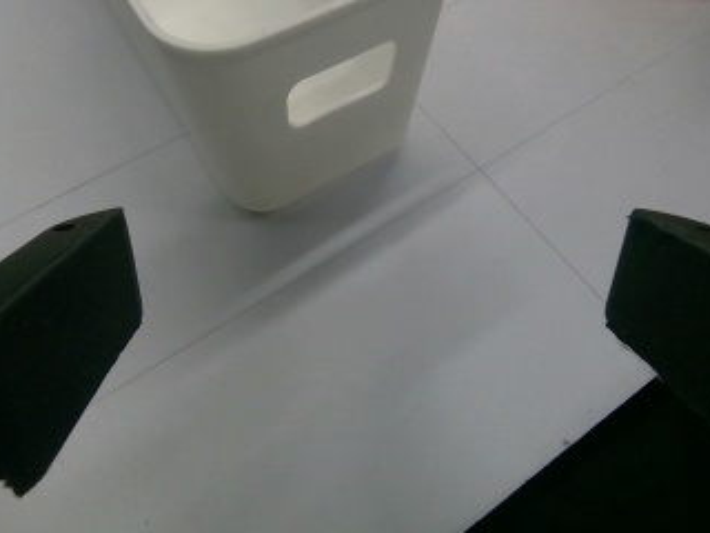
Input: The spot at column 302, row 309 and the spot at column 103, row 83: which is further from the camera? Return JSON.
Output: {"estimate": "spot at column 103, row 83"}
Input: The spot at column 455, row 61 — depth, in metres? Return JSON.
Output: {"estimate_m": 0.246}
Input: Which sits further from the lens, the spot at column 311, row 312 or the spot at column 473, row 49? Return JSON.
Output: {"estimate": "spot at column 473, row 49"}
